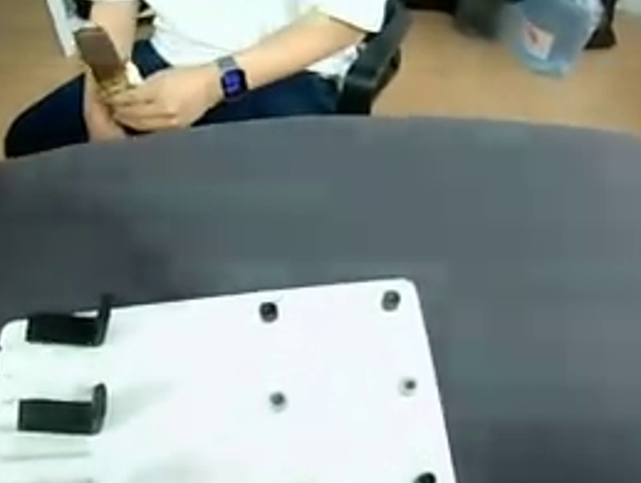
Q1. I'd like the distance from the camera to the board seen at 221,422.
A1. Approximately 29.6 centimetres.

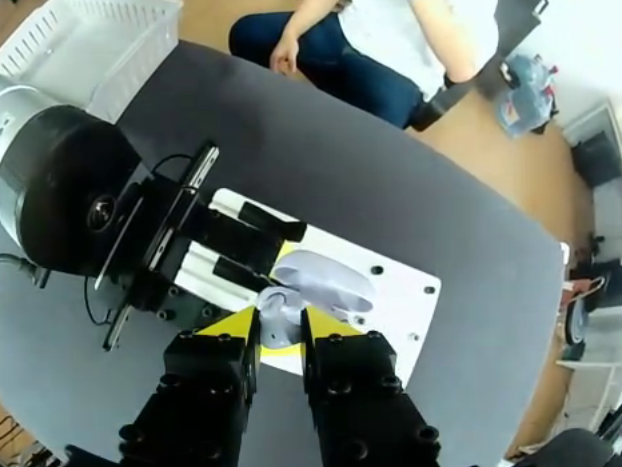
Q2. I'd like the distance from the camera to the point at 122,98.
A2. Approximately 26.8 centimetres.

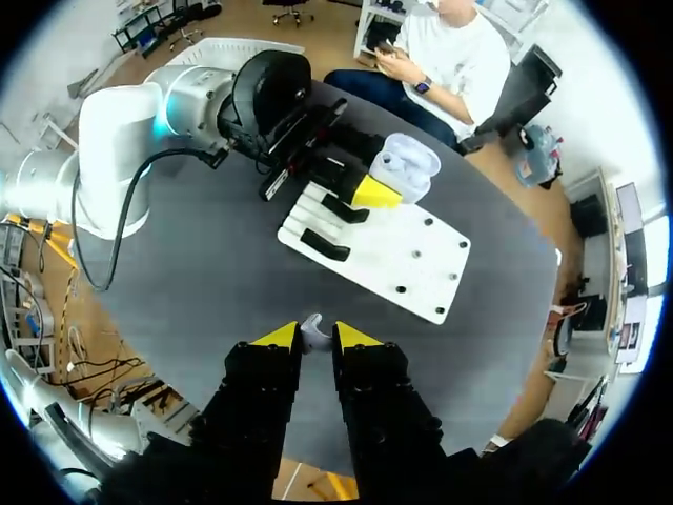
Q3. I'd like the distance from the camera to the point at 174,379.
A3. Approximately 26.7 centimetres.

